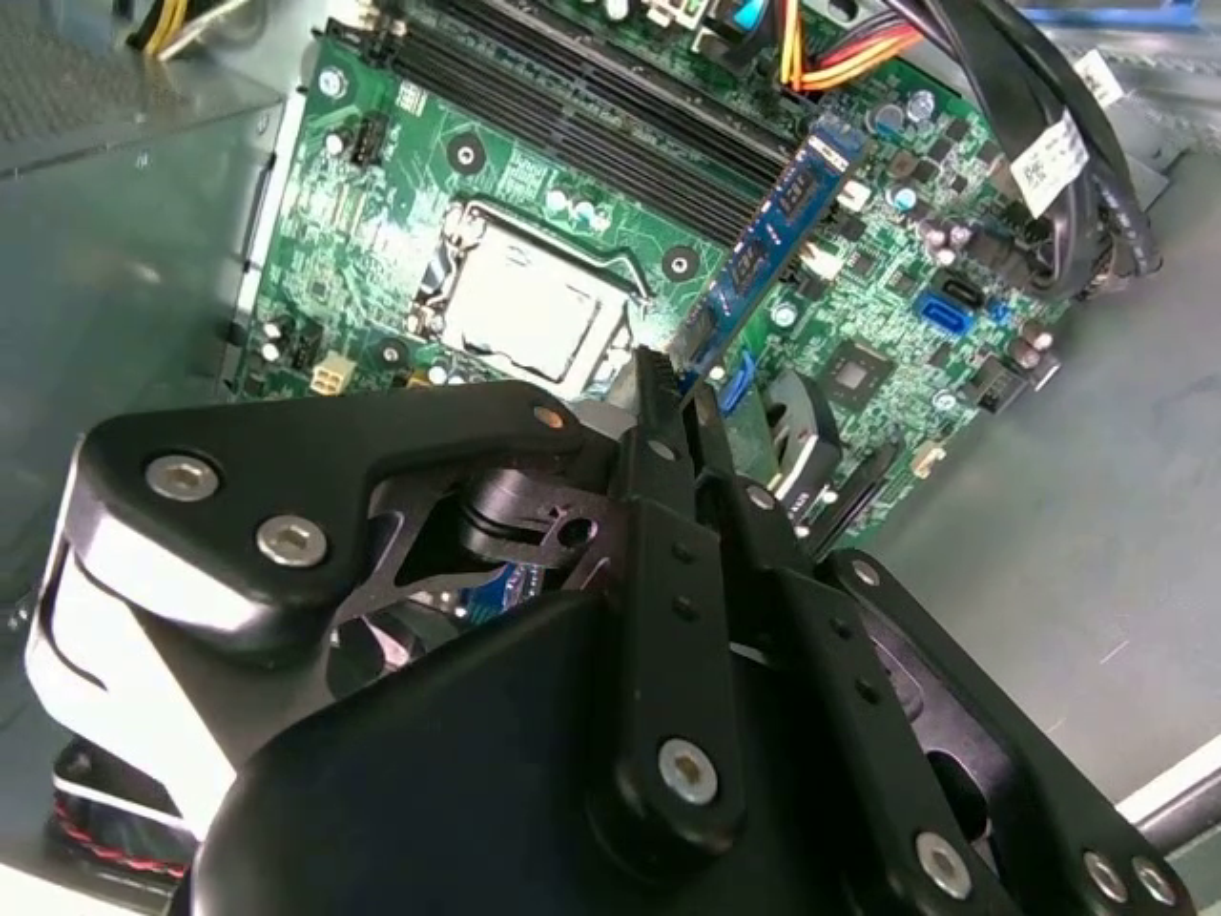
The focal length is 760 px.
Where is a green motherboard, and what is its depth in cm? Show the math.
Location: (434, 144)
Opposite edges: (293, 166), (1029, 336)
Span in the image = √((1029 − 293)² + (336 − 166)²) = 755 px
True span ≈ 24.5 cm
Distance from the camera = focal length × true span ÷ span in the image = 760 × 24.5 ÷ 755 = 24.7 cm
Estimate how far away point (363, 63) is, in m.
0.216
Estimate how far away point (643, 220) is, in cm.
24.0
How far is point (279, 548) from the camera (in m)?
0.070
